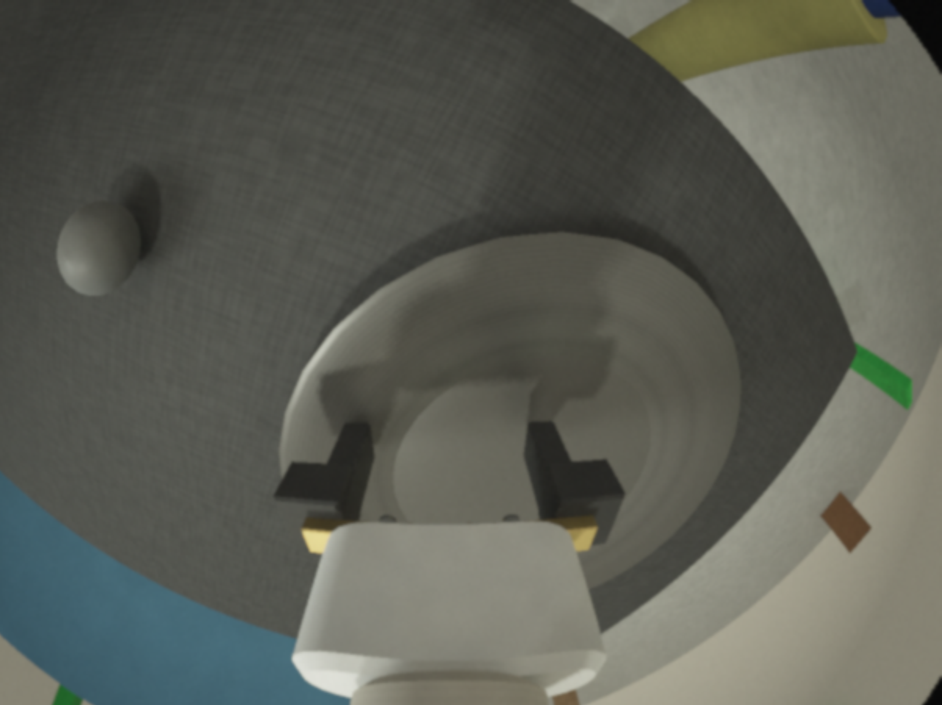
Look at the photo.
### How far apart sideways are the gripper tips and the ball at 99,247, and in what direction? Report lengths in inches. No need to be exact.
Probably 5 inches left.

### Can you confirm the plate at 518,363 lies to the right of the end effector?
Yes.

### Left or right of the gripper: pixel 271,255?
I'm going with left.

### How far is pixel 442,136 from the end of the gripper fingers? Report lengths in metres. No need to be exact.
0.12 metres away.

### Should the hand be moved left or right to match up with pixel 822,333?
The answer is right.

